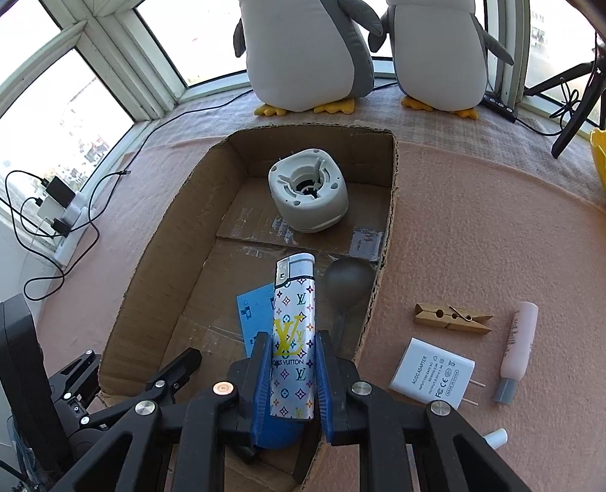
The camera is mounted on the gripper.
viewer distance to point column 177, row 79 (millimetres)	484
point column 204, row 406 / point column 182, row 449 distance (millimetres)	18
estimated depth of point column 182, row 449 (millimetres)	45
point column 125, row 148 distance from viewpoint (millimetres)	477
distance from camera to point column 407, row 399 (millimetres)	137
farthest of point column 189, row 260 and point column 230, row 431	point column 189, row 260
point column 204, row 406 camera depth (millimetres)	63
